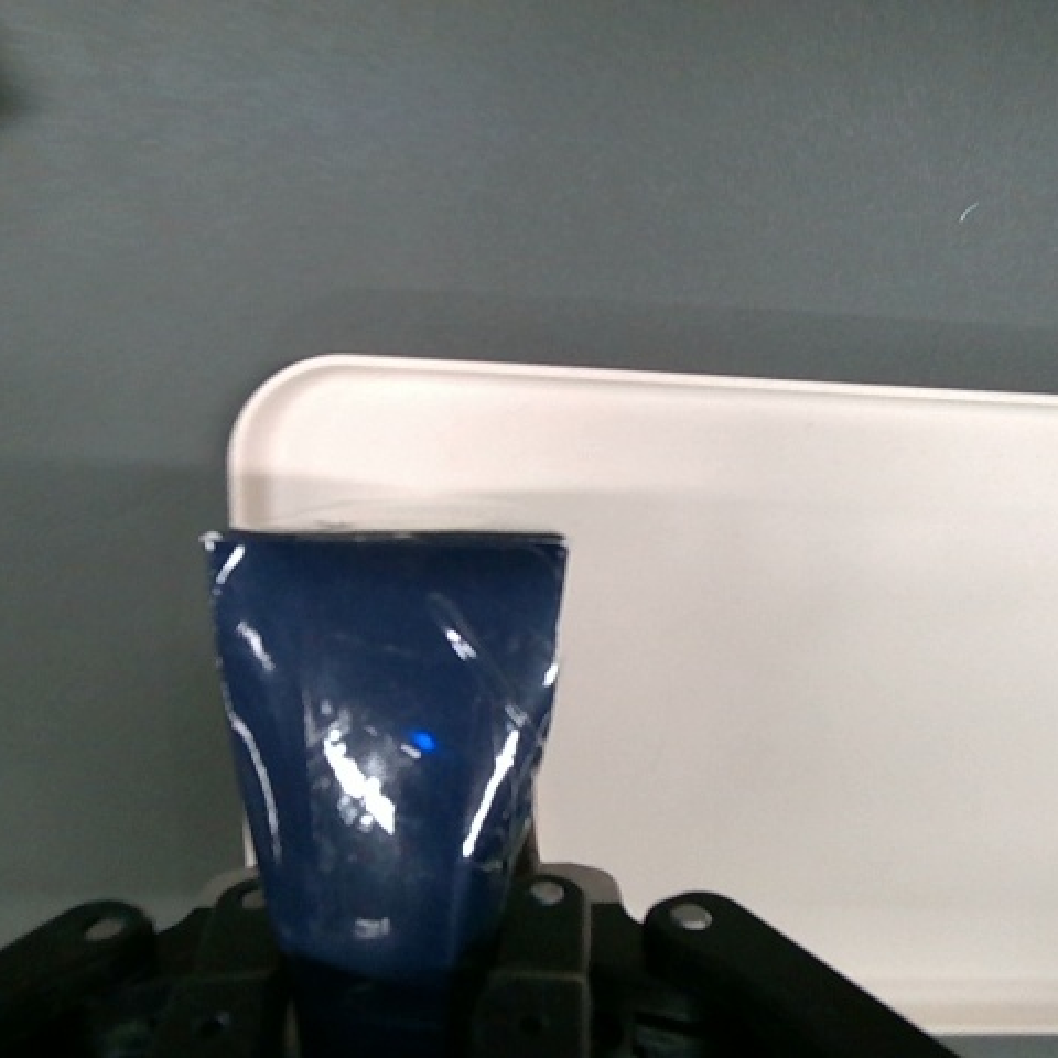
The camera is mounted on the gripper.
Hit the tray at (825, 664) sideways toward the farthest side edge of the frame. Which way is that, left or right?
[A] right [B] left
B
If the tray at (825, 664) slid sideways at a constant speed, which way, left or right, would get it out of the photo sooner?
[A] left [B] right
B
